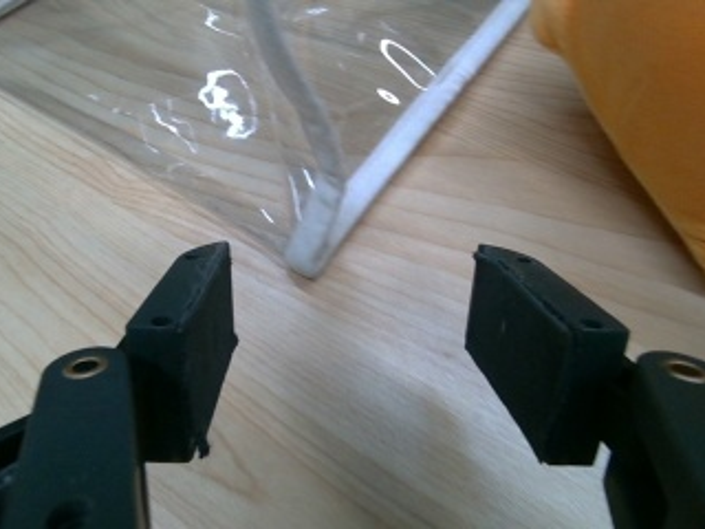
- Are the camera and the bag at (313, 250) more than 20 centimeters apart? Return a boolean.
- False
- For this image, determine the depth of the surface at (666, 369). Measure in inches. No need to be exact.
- Approx. 3 inches.
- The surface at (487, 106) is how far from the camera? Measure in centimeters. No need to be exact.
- Approx. 19 centimeters.
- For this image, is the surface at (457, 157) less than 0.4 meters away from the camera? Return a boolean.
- True
